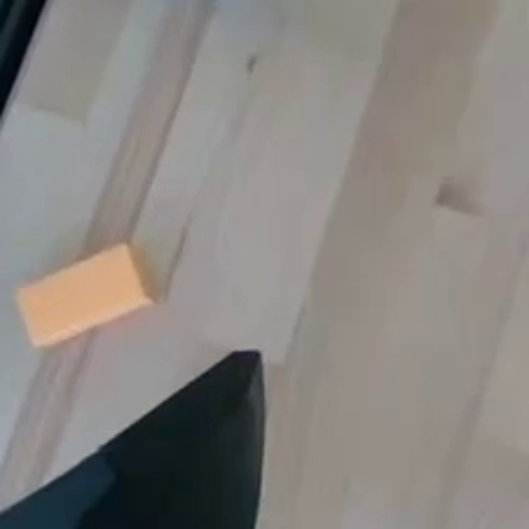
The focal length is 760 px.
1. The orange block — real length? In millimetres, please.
64
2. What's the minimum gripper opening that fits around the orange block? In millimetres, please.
32
